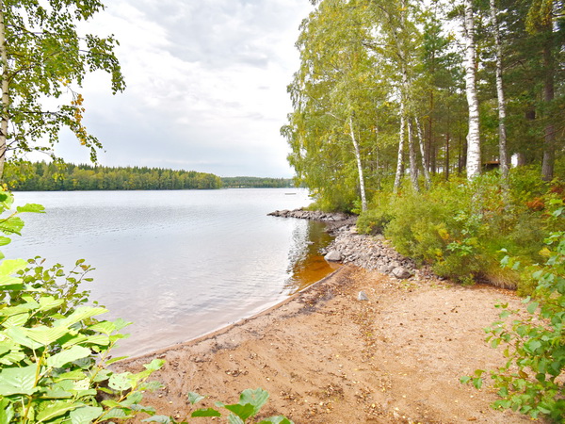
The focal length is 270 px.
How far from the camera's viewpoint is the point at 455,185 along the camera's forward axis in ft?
33.5

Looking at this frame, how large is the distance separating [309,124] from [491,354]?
16.3 m

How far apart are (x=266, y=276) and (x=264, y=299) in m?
2.31

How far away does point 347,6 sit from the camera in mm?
13180

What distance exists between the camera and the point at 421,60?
18.1 m

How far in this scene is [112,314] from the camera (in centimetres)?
795

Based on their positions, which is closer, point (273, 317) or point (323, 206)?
point (273, 317)

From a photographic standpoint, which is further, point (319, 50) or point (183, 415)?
point (319, 50)

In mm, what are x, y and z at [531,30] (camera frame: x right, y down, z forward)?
(8592, -6253, 9375)

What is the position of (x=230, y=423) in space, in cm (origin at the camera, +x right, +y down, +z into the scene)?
(-15, 59, 75)

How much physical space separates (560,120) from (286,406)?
41.8 ft

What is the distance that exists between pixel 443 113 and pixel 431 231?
1644 centimetres

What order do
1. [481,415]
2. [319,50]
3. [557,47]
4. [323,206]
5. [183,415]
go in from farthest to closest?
[323,206], [319,50], [557,47], [183,415], [481,415]

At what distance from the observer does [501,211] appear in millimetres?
7695

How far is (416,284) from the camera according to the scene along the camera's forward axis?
7961 millimetres

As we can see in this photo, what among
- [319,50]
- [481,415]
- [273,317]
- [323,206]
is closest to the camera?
[481,415]

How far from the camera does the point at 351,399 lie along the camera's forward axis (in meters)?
3.90

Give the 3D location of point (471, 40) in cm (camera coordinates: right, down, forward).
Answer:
(575, -520, 827)

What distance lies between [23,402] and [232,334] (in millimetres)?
5735

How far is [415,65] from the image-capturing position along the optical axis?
15.8 m

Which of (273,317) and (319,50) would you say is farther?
(319,50)

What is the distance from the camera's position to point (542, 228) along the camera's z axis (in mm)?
6641

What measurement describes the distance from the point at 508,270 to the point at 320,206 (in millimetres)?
23614
